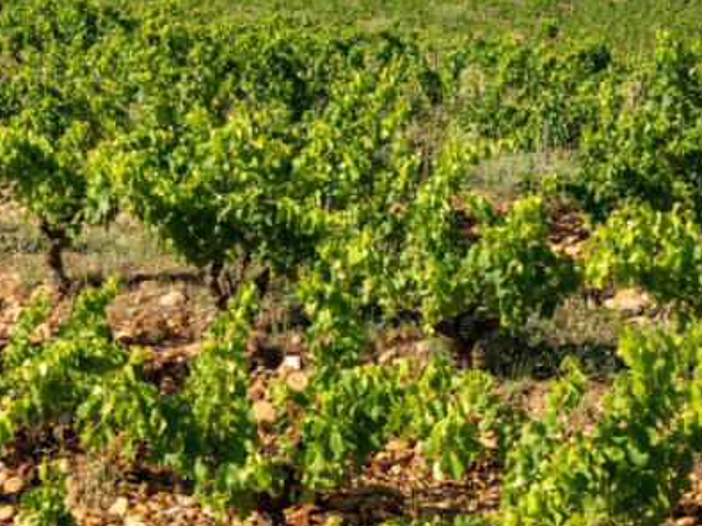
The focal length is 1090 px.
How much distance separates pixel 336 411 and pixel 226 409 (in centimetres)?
66

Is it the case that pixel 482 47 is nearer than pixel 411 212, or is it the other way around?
pixel 411 212

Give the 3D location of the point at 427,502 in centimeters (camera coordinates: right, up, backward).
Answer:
(47, -151, -726)

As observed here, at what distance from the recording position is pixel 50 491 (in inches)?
226

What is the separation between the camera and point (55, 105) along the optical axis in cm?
1282

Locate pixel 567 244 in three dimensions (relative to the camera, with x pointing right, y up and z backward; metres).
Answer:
(2.26, 0.22, -11.91)

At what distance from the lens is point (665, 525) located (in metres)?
7.30

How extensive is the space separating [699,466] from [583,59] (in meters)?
12.3

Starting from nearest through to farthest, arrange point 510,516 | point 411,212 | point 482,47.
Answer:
point 510,516
point 411,212
point 482,47

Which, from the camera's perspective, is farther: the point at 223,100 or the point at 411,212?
the point at 223,100

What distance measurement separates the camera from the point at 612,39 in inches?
1295

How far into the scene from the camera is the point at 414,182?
11818 millimetres

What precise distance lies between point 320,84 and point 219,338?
383 inches

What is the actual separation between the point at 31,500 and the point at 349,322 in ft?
8.13

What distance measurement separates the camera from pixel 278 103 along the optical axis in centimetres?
1484

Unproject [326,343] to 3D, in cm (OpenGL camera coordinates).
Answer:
(-17, -51, -713)

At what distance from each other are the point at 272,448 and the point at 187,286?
3.05 meters

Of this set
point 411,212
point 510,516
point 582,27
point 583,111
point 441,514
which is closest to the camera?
point 510,516

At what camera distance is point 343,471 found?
6954mm

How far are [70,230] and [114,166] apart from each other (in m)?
1.40

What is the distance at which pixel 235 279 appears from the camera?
987 cm

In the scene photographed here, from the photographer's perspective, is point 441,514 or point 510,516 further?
point 441,514

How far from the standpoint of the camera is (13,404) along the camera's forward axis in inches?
259
